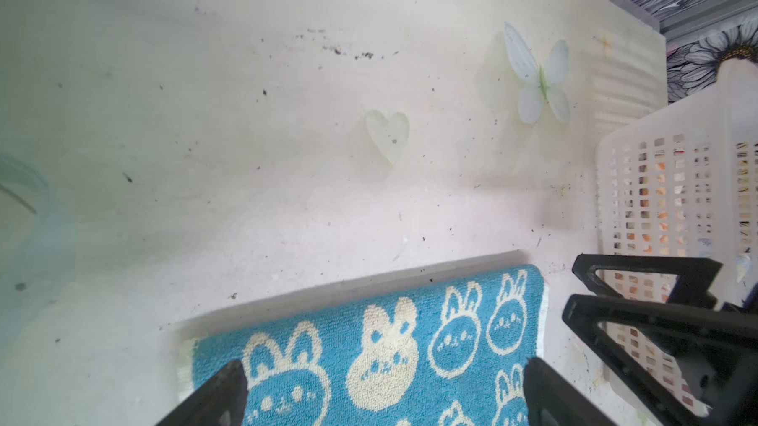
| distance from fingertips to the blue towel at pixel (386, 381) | 10.0 cm |
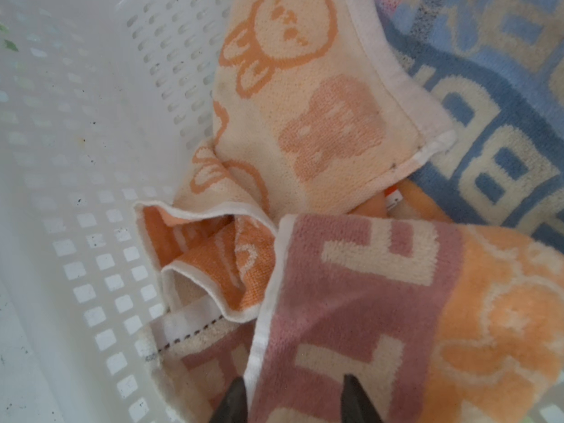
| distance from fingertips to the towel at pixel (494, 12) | 16.5 cm |
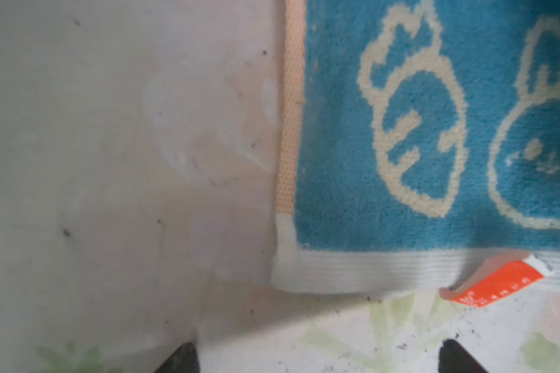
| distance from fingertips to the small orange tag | 7.1 cm |
